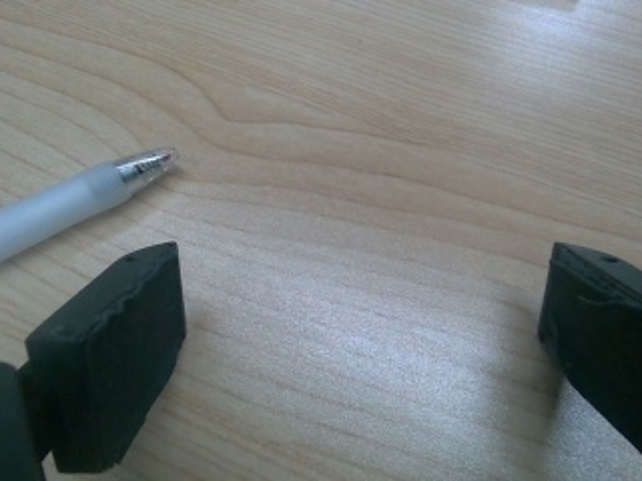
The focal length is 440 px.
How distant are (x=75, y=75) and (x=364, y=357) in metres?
0.129

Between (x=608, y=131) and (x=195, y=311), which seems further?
(x=608, y=131)

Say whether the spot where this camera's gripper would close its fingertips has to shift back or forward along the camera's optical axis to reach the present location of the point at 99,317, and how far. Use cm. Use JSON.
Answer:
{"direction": "back", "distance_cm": 5.1}

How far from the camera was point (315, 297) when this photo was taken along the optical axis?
10.6 cm

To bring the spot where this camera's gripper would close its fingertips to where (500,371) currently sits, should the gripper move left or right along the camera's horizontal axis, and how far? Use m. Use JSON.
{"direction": "right", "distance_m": 0.031}

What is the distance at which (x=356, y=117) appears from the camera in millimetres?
133

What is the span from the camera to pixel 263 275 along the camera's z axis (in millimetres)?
109

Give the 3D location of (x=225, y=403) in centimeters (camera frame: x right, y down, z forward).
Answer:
(-2.1, 3.6, 9.5)

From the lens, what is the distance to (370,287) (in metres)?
0.107

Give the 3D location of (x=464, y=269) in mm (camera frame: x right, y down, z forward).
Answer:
(36, 7, 109)

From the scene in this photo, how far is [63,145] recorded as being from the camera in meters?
0.129

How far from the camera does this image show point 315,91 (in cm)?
13.8

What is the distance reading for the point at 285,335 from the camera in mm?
102

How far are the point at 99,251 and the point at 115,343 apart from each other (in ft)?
0.187

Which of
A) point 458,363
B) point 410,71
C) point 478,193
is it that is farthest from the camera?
point 410,71

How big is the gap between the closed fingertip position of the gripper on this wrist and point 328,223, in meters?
0.014

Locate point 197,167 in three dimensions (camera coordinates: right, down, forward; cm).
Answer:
(-3.5, -2.1, 12.5)

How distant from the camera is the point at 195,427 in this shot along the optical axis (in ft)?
0.305

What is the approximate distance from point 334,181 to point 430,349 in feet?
0.170

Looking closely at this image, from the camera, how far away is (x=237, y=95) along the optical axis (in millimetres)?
138

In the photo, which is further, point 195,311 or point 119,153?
point 119,153

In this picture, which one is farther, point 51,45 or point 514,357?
point 51,45

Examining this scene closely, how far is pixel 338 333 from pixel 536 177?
0.072 metres

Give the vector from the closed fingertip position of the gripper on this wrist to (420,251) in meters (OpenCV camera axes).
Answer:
(0.016, -0.004, -0.001)

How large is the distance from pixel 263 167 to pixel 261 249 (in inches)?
1.03

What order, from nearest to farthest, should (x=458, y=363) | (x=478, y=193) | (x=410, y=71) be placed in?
(x=458, y=363), (x=478, y=193), (x=410, y=71)
